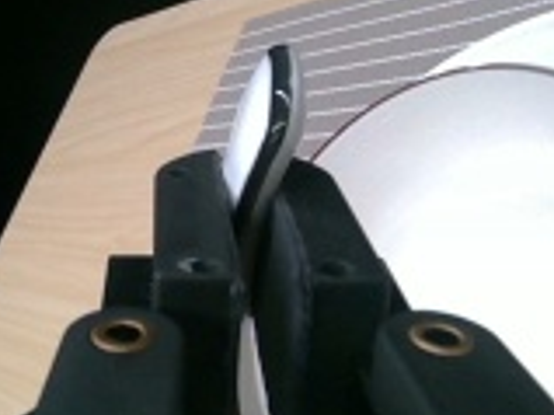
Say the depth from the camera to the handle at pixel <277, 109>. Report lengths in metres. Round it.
I'd say 0.09m.
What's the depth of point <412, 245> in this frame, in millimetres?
229mm, roughly.
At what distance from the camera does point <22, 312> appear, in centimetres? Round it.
I'd estimate 46cm.
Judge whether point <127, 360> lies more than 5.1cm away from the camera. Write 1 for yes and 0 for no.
1
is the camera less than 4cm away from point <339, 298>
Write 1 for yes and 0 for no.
0
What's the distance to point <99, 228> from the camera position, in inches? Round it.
I'd say 18in.
